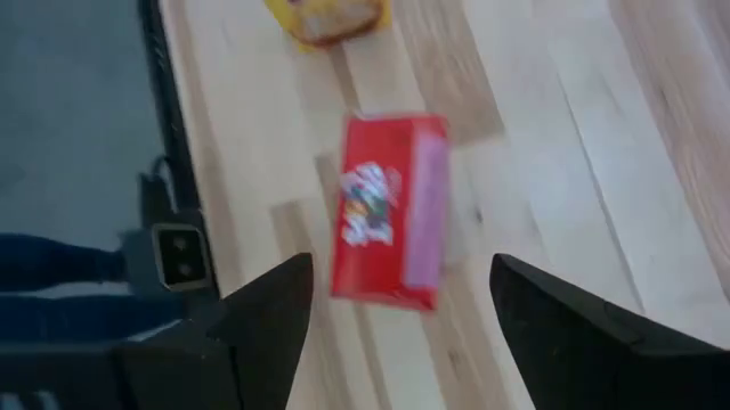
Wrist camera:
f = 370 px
How far left/right must the TCP travel to sit in line with the box seen at 388,211? [inches]
Answer: Left by 0.1 inches
How far is the box seen at 388,211 in front of your fingers, counting only the gripper's forward direction? [inches]
Answer: 1.1 inches
